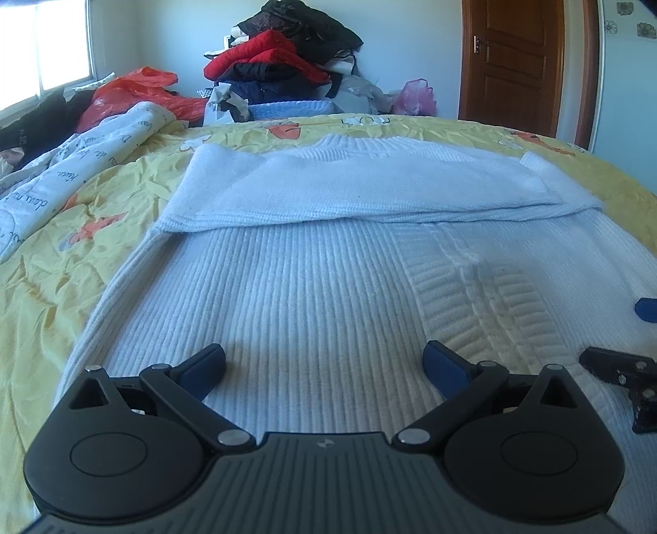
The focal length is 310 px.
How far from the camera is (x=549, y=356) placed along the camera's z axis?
129mm

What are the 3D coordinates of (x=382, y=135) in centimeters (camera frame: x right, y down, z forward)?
(9.6, -22.9, 46.9)

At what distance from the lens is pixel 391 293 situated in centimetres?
17.5

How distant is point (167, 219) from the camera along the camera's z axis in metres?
0.217

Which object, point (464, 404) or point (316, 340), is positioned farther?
point (316, 340)

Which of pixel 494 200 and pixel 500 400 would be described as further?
pixel 494 200

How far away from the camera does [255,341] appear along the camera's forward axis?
0.151 m

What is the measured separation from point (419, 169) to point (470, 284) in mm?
163

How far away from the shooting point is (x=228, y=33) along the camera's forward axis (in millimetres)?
1741

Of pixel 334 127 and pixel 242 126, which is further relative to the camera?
pixel 242 126

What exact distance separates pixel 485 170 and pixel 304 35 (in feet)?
5.677

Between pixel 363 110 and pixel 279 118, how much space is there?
1.057m

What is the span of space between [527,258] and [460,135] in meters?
0.373

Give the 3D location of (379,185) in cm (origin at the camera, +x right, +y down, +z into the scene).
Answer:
(4.8, -7.6, 25.6)

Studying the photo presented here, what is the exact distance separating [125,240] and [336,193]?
7.78 inches

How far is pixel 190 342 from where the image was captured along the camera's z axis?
5.90 inches

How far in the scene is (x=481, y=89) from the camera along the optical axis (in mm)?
1768

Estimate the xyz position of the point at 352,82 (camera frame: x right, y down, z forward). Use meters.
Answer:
(0.175, -1.153, 1.592)

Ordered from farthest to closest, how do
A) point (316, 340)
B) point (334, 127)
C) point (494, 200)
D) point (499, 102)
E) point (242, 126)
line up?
point (499, 102) → point (242, 126) → point (334, 127) → point (494, 200) → point (316, 340)

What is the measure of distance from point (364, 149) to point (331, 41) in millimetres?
1747

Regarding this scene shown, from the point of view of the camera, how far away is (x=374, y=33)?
1681 millimetres

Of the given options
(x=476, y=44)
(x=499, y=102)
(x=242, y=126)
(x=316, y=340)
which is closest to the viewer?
(x=316, y=340)

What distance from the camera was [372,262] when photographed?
0.648 ft
